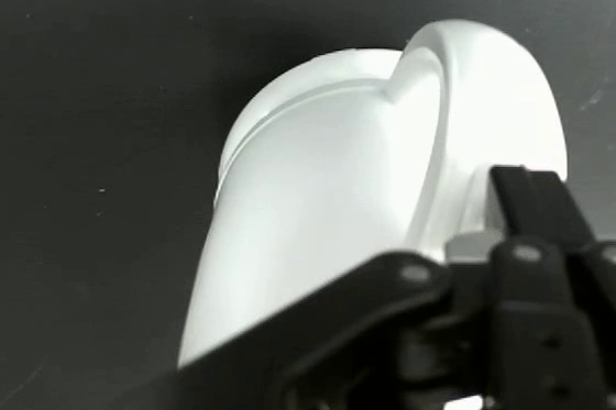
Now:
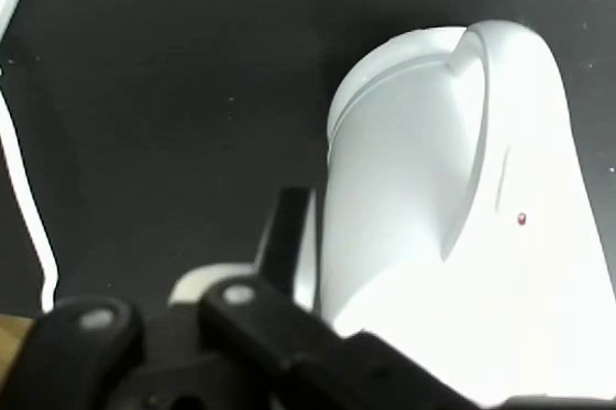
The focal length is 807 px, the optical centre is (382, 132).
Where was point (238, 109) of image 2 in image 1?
[110, 203]
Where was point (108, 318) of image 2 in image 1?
on the gripper
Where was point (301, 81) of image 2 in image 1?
[192, 173]
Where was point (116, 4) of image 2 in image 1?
out of view
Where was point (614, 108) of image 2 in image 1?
hidden
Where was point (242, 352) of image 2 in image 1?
on the gripper
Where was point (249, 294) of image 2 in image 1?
on the gripper
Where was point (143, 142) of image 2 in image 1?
out of view
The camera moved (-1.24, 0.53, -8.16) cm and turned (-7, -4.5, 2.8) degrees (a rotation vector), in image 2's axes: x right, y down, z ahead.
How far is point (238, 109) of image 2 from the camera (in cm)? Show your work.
Same point in image 1: (110, 203)
Lens distortion: small
Without the rotation = (110, 203) rotated by (7, 4.5, -2.8) degrees = (181, 115)
Shift in x = 181 − 238 = -57 px
Pixels from centre = 181 − 382 = -201 px
Depth = (focal length × move right − pixels from centre × move ahead) ÷ shift = (807 × (-1.24) − (-201) × (-8.16)) ÷ (-57) = (-1000.68 − 1640.16) ÷ (-57) = -2640.84 ÷ (-57) = 46.3 cm
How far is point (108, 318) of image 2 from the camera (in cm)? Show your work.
Same point in image 1: it moves with the camera, so can't triangulate
Depth ≈ 10.7 cm
